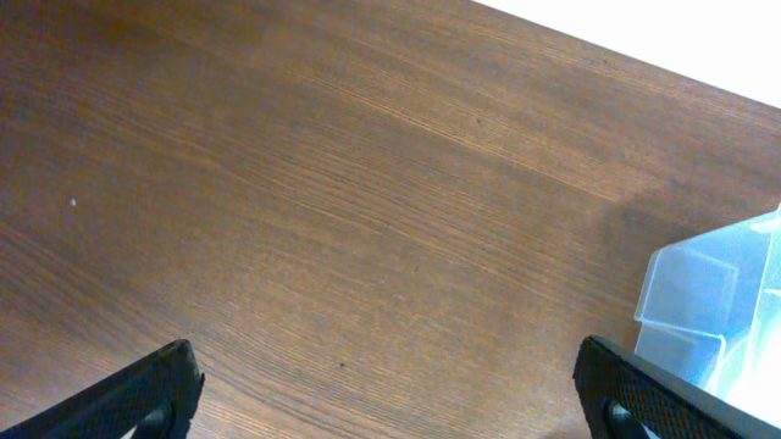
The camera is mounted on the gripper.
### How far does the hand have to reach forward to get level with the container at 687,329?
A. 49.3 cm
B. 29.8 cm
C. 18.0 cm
C

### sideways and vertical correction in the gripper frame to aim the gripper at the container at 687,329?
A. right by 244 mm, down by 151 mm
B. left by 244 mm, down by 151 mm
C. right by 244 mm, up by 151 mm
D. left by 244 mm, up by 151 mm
A

